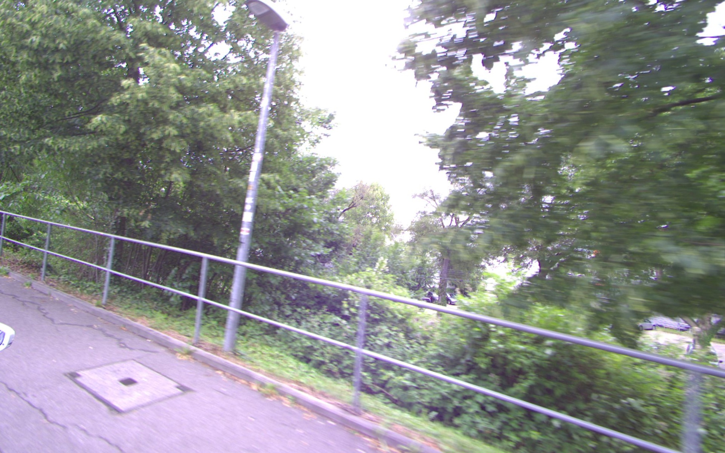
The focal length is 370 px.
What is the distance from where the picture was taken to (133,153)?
196 inches

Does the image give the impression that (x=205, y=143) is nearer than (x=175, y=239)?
Yes

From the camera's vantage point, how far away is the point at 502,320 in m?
5.77

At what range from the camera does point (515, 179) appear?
109 inches

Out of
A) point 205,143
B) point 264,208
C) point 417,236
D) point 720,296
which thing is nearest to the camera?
point 720,296

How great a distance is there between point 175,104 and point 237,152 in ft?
9.13

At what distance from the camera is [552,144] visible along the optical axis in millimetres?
2555

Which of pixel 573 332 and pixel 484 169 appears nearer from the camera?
pixel 484 169

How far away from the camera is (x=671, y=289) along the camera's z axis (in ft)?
9.88

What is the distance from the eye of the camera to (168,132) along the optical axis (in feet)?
14.0

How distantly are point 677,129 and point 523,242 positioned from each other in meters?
1.51

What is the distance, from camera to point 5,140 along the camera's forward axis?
196 inches

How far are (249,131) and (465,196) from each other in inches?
151

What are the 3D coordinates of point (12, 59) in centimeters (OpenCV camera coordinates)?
(-384, -186, 407)

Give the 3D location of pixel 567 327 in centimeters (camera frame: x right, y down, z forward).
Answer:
(280, 121, 513)

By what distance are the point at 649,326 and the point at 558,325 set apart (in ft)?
10.4

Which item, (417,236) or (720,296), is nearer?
(720,296)

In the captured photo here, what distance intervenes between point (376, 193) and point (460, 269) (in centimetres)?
4633

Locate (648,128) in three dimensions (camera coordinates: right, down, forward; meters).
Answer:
(1.46, -0.54, 1.91)

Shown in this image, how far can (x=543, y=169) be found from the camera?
2.51 meters

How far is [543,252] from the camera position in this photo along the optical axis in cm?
295

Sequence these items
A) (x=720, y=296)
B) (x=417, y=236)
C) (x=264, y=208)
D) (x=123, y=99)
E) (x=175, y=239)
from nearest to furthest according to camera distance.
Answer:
(x=720, y=296) → (x=123, y=99) → (x=175, y=239) → (x=264, y=208) → (x=417, y=236)

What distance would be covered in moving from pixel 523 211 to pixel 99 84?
506 cm
